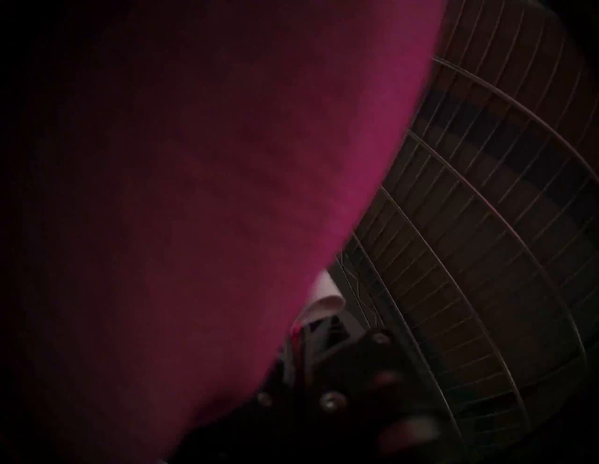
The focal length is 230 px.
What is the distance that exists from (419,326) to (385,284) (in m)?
0.068

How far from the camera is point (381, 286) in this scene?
31.1cm

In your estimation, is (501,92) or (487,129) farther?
(487,129)

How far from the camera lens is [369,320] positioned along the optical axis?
1.063 feet

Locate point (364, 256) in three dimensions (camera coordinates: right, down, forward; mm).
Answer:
(102, 44, 338)

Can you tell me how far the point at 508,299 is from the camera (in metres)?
0.156

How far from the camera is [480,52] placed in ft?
0.464

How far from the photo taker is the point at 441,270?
218mm

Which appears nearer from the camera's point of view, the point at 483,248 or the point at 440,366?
the point at 483,248

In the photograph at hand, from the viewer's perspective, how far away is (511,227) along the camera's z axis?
150 mm

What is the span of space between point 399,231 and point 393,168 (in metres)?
0.076

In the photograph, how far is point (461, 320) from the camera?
19.9 centimetres

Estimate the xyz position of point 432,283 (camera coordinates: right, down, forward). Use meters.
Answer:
(0.147, 0.061, 0.231)

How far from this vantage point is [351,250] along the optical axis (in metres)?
0.374

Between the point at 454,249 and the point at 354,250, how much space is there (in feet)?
0.559

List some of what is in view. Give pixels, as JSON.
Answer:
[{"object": "cushion", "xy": [227, 195]}]

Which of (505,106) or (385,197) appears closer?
(505,106)

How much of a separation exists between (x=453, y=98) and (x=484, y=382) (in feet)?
0.876
